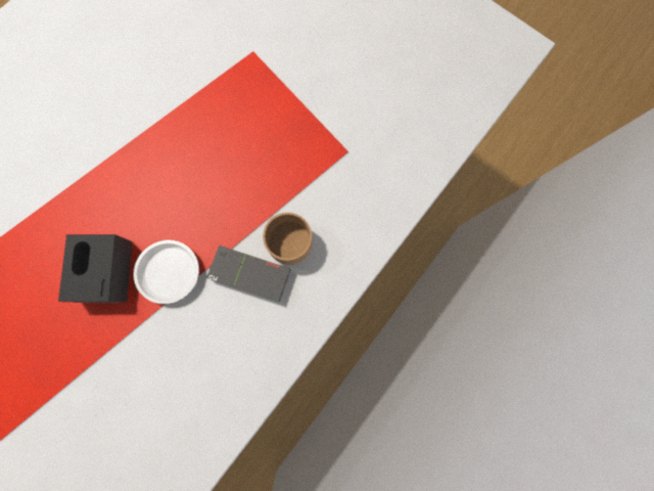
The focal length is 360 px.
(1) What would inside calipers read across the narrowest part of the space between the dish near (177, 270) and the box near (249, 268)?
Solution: 0.5 in.
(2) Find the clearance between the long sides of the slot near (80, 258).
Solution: 0.9 in.
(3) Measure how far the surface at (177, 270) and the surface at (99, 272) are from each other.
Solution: 3.8 in.
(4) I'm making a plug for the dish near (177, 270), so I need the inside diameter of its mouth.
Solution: 3.3 in.
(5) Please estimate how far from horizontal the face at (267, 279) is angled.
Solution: 0°.
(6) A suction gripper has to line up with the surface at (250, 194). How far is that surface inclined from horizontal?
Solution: 0°.
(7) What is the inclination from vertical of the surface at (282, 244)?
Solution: 90°.
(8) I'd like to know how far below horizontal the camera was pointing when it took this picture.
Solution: 79°.
